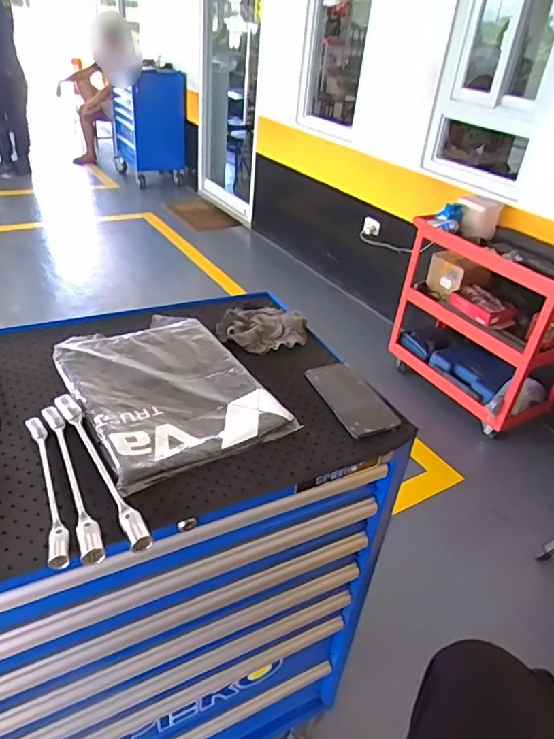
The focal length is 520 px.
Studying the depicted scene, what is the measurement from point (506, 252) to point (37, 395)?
1.924 meters

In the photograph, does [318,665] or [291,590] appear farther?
[318,665]

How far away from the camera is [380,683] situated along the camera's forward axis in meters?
1.840

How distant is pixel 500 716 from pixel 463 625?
1.420 meters

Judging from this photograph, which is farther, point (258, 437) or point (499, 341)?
point (499, 341)

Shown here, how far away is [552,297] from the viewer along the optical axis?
72.36 inches

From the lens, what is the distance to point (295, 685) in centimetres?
102.3

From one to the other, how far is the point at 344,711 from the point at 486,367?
1.436m

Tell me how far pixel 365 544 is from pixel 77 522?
480 millimetres

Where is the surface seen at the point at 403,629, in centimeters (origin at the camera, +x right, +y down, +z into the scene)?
(44.8, 92.2, 185.3)

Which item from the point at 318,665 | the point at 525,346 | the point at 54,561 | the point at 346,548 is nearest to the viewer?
the point at 54,561

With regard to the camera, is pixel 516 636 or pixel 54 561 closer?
pixel 54 561

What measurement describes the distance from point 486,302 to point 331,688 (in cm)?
161.1

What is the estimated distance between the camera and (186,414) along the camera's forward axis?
0.697m

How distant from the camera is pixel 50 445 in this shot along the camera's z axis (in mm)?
626

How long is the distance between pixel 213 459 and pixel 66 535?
0.184 metres

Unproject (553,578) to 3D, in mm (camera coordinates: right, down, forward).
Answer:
(892, 673, 1683)

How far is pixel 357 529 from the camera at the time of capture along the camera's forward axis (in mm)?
821

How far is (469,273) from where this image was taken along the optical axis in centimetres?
218.8

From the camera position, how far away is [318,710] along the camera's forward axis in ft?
3.670

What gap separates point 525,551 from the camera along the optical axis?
1.763 m

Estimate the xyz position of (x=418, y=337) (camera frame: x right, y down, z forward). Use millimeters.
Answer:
(678, -152, 2506)

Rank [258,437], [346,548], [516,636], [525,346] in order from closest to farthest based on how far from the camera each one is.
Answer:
1. [258,437]
2. [346,548]
3. [516,636]
4. [525,346]
